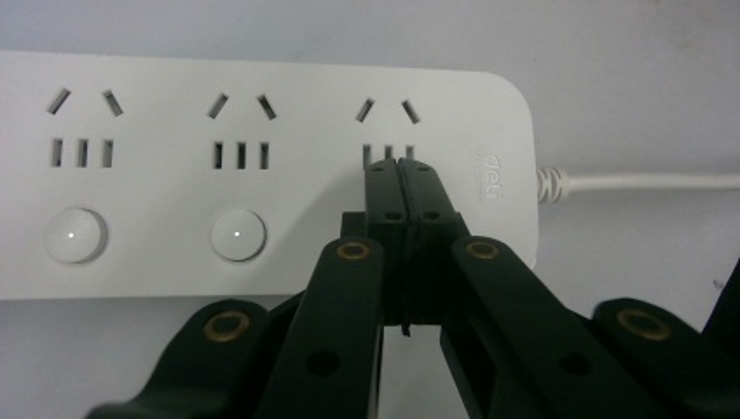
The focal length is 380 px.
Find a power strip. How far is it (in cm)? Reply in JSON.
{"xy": [184, 163], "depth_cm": 10.5}
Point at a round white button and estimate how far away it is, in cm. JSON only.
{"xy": [238, 229], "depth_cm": 10.5}
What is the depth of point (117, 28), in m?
0.137
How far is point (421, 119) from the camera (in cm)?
11.4
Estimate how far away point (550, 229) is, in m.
0.147
